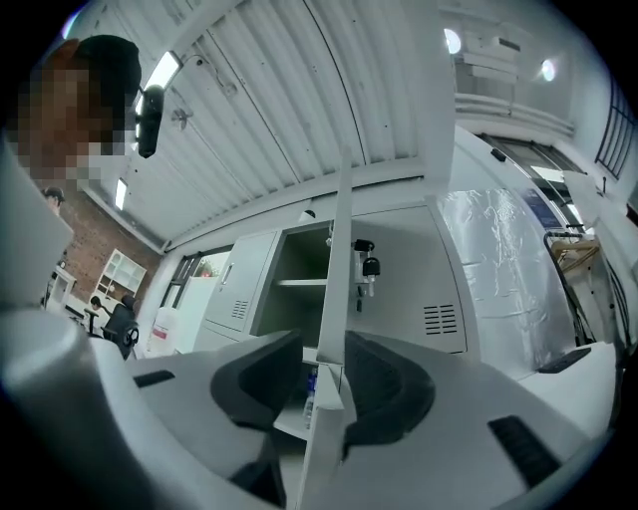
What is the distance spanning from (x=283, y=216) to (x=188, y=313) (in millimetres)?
2217

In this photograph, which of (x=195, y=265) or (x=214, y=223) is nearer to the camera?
(x=214, y=223)

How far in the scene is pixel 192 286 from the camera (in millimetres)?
2248

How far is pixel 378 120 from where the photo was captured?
3.149 feet

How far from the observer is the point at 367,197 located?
125.7cm

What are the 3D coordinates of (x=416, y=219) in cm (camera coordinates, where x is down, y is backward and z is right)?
(-11.1, -41.0, 29.1)

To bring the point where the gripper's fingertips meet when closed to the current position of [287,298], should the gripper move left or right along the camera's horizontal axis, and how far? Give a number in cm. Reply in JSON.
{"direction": "left", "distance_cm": 12.7}

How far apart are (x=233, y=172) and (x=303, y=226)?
5.224 feet

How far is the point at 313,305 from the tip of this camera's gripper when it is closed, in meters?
0.576

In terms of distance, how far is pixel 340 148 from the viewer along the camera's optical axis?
48.75 inches

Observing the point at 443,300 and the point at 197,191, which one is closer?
the point at 443,300

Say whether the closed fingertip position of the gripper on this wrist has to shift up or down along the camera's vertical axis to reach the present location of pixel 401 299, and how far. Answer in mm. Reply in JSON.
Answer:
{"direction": "down", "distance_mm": 45}

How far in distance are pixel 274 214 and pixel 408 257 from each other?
5.200 ft

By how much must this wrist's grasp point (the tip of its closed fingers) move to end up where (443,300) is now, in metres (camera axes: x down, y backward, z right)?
(0.045, -0.165, 0.276)

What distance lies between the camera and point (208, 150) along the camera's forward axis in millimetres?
1251

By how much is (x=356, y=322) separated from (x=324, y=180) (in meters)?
1.455

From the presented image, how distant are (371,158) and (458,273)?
1408 millimetres

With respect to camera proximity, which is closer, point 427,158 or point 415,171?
point 427,158

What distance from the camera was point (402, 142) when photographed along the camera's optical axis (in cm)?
107.9

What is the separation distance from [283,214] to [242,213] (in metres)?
0.665

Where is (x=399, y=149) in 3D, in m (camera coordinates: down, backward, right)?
(-0.990, -1.141, 0.729)

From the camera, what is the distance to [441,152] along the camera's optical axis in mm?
871

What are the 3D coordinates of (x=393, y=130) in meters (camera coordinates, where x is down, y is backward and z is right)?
(-1.086, -1.010, 0.627)

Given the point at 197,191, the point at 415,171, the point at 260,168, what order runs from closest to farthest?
1. the point at 415,171
2. the point at 260,168
3. the point at 197,191

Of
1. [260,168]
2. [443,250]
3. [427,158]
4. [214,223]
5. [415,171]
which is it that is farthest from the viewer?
[214,223]

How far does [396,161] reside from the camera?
120.9 cm

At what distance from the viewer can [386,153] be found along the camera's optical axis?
1198 millimetres
